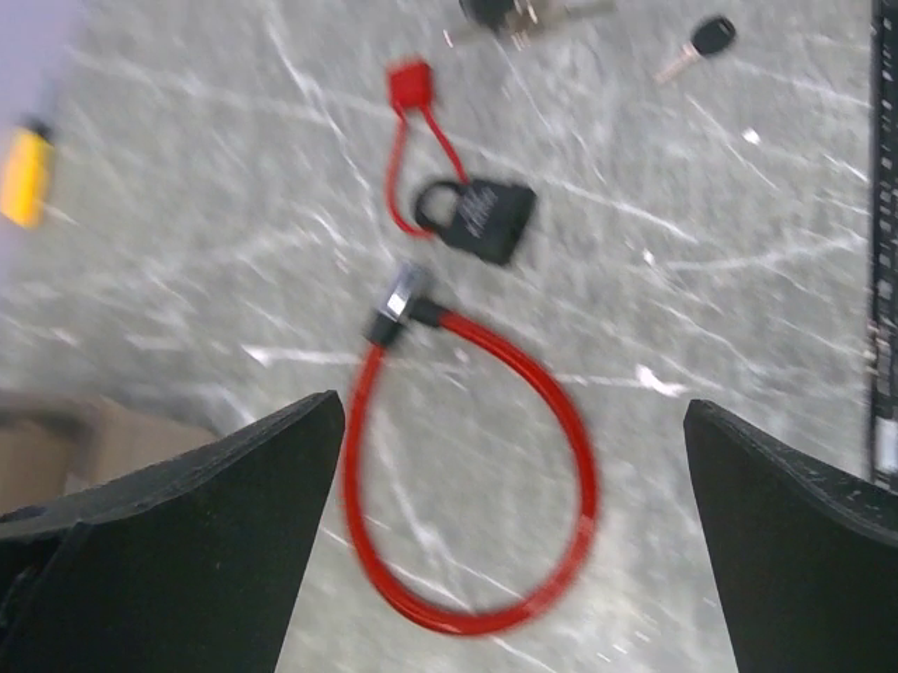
### After trading the spots of the black block padlock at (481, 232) and the key at (713, 38), which way would the black block padlock have moved in the picture, left or right?
right

### If the photo is rotated 90 degrees clockwise, which ends up farther left: the key at (713, 38) or the black block padlock?
the black block padlock

### If the black block padlock's image x-coordinate (increasing rightward) were mistakenly reported using the key at (713, 38)'s, would the value be too large or too small?
too large

### If the robot collected items in top-down order as shown in the photo, which of the key at (713, 38) or the black block padlock would be collected later?
the black block padlock

